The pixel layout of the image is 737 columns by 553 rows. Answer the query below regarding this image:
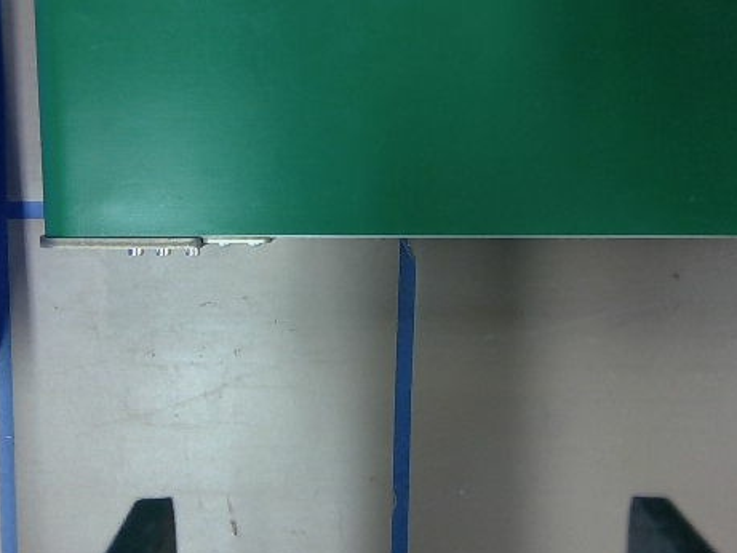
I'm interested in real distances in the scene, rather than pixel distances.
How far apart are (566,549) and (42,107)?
395 mm

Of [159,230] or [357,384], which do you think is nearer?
[159,230]

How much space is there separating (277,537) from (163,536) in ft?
1.133

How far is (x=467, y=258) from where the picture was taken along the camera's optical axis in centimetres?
44.1

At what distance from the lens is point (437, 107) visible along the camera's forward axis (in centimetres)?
35.7

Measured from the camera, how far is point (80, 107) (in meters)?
0.350

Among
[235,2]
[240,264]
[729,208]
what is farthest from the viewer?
[240,264]

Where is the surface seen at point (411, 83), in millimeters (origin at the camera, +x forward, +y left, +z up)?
(355, -21, 93)

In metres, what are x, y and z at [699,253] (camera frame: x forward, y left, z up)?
(0.446, -0.197, 0.014)

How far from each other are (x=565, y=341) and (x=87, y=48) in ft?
1.018

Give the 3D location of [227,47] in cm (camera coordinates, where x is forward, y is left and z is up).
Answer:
(34.8, 6.7, 11.0)

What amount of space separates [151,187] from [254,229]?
0.178 ft

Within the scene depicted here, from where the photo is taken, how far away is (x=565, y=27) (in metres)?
0.354

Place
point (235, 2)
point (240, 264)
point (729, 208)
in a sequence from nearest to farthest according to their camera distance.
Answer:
point (235, 2) < point (729, 208) < point (240, 264)

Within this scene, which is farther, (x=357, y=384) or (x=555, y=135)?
(x=357, y=384)

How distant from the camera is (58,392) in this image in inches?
17.47

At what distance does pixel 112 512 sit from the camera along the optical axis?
457 millimetres

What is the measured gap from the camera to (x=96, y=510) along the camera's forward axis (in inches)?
17.96

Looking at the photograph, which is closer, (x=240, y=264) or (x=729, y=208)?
(x=729, y=208)

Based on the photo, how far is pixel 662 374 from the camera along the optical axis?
0.457 meters

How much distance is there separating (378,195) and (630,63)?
13.8 cm

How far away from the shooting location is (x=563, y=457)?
46.3 cm

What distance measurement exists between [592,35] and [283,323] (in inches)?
9.10
